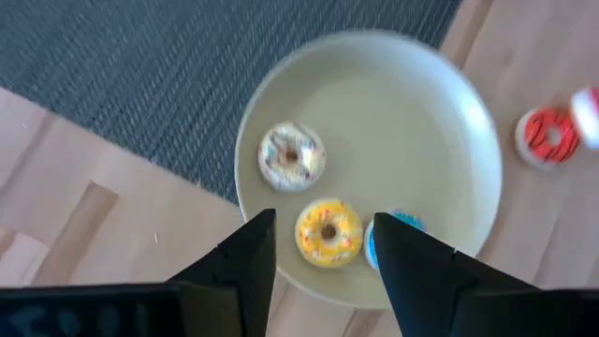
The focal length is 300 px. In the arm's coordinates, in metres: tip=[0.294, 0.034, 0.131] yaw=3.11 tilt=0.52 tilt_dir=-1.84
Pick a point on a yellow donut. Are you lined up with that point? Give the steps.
Yellow donut: at (329, 230)
Where the gripper would land: (296, 223)
Gap right in the image ≈ 0.024 m
Gap up in the image ≈ -0.005 m
Image right, in the arm's axes = (cos(yaw), sin(yaw)) = (cos(3.11), sin(3.11)) = (-1.000, 0.032)
Image up, in the arm's axes = (-sin(yaw), cos(yaw)) = (-0.032, -1.000)
Move = gap right · image right + gap up · image up = 0.024 · (-1.000, 0.032) + (-0.005) · (-0.032, -1.000) = (-0.024, 0.006) m
Goal = tip + move = (0.294, 0.034) + (-0.024, 0.006) = (0.270, 0.040) m
Length of the move = √((-0.024)² + 0.006²) = 0.025 m
Lined up (within 0.02 m)? 0.025 ≥ 0.02, so no
